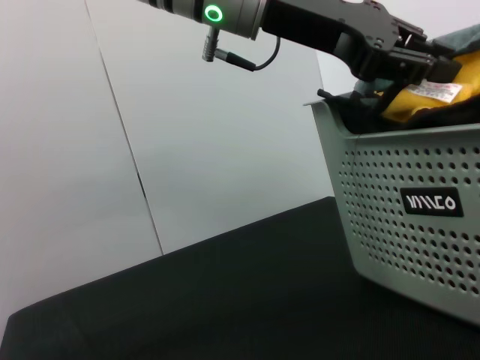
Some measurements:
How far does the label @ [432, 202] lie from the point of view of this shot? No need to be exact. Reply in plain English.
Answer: Roughly 13 inches from the viewpoint.
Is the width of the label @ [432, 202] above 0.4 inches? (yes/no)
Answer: Yes
